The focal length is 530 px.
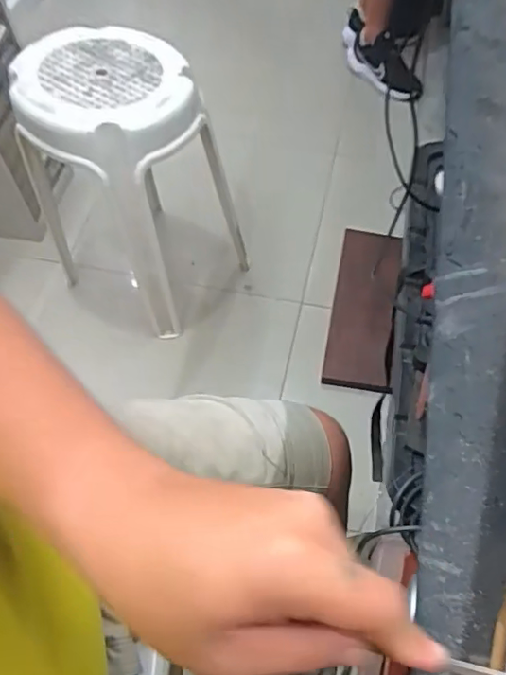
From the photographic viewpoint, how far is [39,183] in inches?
62.07

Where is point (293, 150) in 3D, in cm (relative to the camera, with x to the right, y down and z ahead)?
(15.8, -52.7, 194.1)

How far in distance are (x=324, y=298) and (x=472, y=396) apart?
3.706 feet

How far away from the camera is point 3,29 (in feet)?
5.15

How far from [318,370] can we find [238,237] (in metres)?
0.42

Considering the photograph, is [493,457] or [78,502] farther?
[493,457]

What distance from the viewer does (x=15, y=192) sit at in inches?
62.03

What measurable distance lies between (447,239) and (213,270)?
1.18 metres

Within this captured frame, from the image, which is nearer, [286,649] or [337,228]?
[286,649]

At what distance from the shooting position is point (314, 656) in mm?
189

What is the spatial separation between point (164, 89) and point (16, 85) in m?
0.25

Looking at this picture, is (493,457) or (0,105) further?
(0,105)

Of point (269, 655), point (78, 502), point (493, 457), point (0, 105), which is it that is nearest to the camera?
point (269, 655)

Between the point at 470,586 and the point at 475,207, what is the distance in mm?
304

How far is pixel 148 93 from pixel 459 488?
1077mm

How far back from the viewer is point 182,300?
57.83 inches

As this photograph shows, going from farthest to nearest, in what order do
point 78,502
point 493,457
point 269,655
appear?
point 493,457 > point 78,502 > point 269,655

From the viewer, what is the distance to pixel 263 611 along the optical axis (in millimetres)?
174

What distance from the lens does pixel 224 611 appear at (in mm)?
175

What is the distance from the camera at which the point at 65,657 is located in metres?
0.30

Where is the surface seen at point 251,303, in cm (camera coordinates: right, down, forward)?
(1.0, -5.5, 146.3)

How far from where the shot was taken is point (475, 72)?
0.56 meters

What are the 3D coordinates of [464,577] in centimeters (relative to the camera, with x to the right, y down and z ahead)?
(11.0, 12.4, 24.0)
